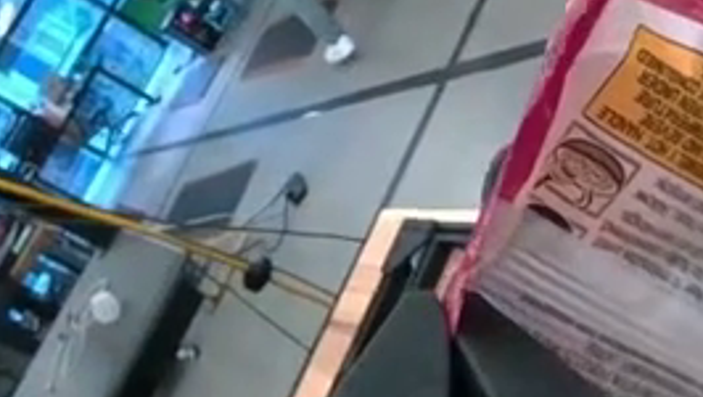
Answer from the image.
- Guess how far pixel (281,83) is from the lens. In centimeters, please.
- It's roughly 502.4 centimeters from the lens.
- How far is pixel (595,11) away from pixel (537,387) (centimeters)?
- 4.7 centimeters
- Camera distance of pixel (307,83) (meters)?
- 4.621 meters from the camera.
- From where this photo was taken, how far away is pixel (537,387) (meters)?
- The camera is 0.077 meters from pixel (537,387).
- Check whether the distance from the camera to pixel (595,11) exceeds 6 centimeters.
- yes
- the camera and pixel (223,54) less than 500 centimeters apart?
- no
